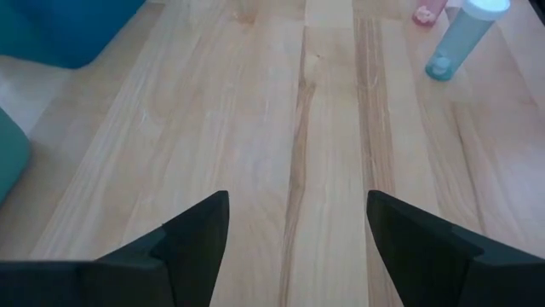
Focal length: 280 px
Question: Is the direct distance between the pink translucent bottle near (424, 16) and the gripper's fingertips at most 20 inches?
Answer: yes

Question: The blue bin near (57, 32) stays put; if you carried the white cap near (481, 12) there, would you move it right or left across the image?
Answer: left

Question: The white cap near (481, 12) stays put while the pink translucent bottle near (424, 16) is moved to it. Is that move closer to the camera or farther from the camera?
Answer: closer

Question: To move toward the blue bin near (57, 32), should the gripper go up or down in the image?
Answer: up

